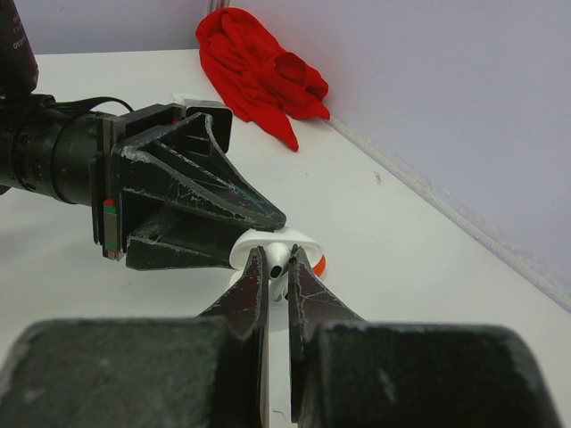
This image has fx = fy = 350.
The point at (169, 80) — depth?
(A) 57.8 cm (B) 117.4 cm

A

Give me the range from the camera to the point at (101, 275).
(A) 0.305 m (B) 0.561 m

A

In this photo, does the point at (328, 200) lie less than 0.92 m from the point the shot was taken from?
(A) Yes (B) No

A

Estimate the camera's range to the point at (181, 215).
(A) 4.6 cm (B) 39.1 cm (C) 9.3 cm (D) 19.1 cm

D

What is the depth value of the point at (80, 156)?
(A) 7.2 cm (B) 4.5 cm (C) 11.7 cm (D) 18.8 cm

D

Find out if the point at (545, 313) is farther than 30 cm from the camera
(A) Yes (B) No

A

